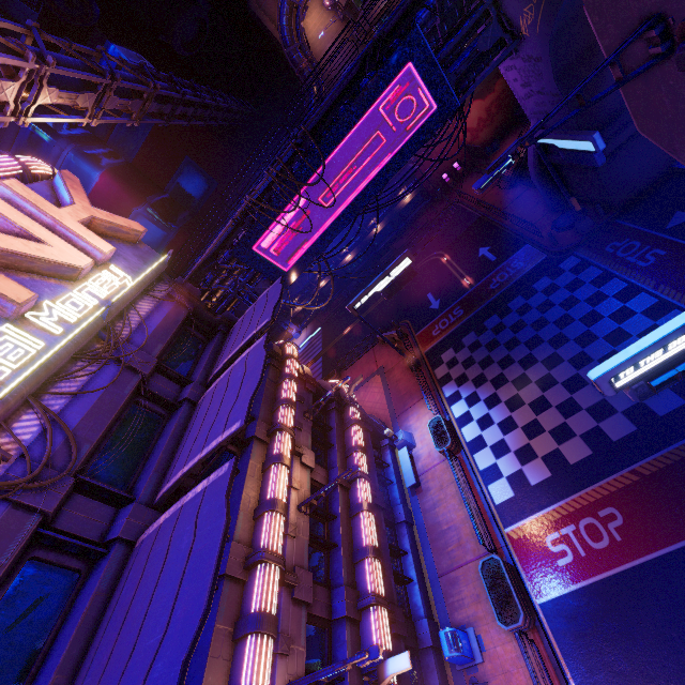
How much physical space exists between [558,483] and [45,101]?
26.0m

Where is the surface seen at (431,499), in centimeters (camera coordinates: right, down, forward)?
(468, 820, 1792)

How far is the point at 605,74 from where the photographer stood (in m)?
17.0

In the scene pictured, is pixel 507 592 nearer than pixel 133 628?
No

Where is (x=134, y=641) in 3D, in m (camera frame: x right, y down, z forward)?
(-3.25, 4.67, 5.35)

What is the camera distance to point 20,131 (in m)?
39.5

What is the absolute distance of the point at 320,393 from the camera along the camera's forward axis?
64.8 ft

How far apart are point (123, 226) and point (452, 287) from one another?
23242 mm

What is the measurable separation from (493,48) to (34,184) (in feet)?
69.8

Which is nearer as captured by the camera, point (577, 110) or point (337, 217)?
point (577, 110)

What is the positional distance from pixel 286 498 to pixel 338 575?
3582 mm

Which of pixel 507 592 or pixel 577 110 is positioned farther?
pixel 507 592

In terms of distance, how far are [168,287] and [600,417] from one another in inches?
762

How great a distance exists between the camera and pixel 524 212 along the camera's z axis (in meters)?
26.8

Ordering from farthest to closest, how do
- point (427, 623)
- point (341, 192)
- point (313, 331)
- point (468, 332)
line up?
1. point (313, 331)
2. point (468, 332)
3. point (341, 192)
4. point (427, 623)

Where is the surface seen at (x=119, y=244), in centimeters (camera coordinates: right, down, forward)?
(-893, -392, 1370)

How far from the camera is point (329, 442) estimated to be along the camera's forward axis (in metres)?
17.5

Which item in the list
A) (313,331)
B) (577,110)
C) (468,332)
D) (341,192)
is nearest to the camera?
(577,110)

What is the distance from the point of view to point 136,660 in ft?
16.4

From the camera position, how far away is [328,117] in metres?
16.8

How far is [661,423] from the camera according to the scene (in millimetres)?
12844

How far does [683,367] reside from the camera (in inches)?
308

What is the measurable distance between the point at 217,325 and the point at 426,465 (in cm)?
1368
